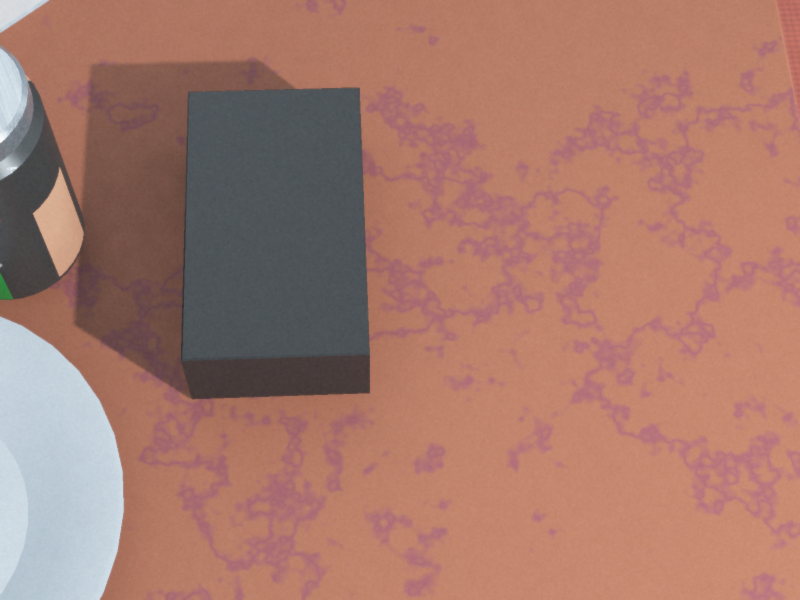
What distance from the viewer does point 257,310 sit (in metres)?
0.628

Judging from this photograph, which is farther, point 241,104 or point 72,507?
point 241,104

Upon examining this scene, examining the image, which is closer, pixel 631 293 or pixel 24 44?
pixel 631 293

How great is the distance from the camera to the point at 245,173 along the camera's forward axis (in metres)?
0.660

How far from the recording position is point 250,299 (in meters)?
0.631

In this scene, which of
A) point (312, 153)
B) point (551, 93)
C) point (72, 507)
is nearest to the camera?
point (72, 507)

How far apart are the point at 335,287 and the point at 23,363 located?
0.147m

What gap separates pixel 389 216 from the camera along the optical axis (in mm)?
703

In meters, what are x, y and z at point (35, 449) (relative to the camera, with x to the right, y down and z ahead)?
(-0.163, 0.067, 0.636)

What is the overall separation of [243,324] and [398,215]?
0.380ft

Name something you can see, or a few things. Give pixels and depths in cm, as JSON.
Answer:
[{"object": "box", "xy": [275, 245], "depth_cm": 64.3}]

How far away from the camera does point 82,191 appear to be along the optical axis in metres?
0.706

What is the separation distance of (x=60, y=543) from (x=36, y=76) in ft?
0.837

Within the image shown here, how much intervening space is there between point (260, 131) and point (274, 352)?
0.376 feet

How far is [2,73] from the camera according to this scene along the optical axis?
0.587 m

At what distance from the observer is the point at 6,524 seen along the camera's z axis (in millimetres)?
624

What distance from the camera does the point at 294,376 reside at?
0.638 meters

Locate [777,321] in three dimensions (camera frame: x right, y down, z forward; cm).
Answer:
(18.0, 1.0, 68.1)
